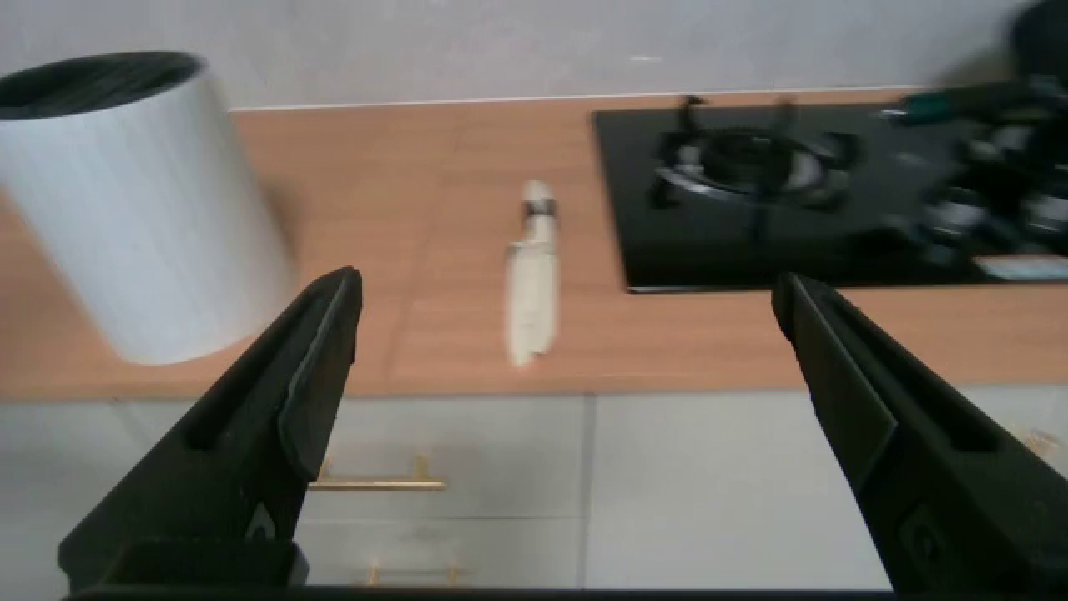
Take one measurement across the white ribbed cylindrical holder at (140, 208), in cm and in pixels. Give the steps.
Actual size ~ 23.2 cm
Opposite edges: (74, 60), (205, 353)
Apparent size = sqrt((205 - 74)**2 + (353 - 60)**2) = 321 px
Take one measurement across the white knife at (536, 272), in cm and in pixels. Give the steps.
Actual size ~ 4.6 cm
Opposite edges: (508, 272), (558, 272)
Apparent size = 558 - 508 = 50 px
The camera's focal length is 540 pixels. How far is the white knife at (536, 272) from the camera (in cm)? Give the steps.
Distance from the camera = focal length * actual size / apparent size = 540 * 4.6 / 50 = 49.7 cm
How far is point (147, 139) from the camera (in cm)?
33.4
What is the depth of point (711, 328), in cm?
45.6
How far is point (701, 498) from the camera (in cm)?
56.9
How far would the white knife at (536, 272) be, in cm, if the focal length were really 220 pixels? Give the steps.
Distance from the camera = focal length * actual size / apparent size = 220 * 4.6 / 50 = 20.2 cm
